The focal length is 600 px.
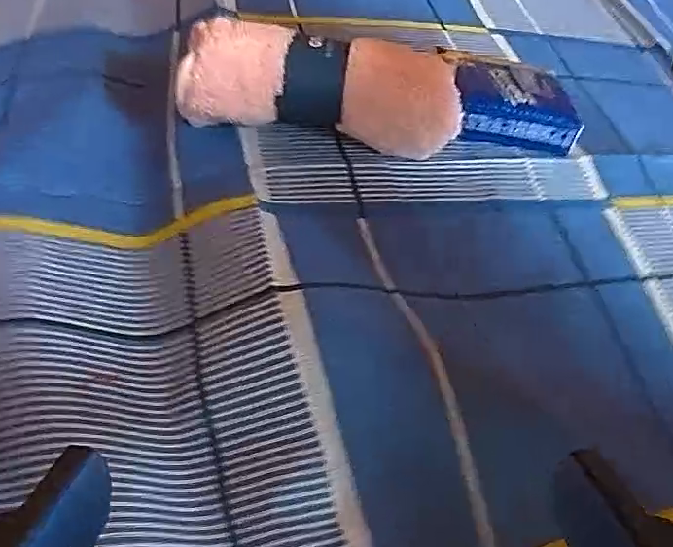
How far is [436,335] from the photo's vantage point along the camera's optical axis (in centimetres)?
21.7

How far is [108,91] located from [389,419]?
0.712 feet

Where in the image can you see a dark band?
(316, 85)

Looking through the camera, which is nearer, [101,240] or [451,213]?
[101,240]

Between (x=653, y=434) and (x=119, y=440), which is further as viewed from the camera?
(x=653, y=434)

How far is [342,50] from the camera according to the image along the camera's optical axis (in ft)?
0.811

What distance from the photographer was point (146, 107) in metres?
0.279

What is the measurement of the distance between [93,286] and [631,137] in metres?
0.302

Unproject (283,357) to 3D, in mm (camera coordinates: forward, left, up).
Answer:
(199, 18, -28)

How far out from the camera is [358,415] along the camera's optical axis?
19.1cm

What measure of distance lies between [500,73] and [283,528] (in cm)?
23.7

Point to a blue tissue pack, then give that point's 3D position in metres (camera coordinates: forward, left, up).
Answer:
(517,107), at (0.277, -0.089, 0.082)

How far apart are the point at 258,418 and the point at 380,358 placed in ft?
0.156

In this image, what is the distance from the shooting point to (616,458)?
0.194 meters

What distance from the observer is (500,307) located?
231mm

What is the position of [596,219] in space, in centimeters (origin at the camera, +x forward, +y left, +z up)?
(27.2, -12.7, 2.7)

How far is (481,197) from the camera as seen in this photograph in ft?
0.879

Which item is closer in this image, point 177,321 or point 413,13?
point 177,321

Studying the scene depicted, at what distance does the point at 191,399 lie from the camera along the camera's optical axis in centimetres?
19.0
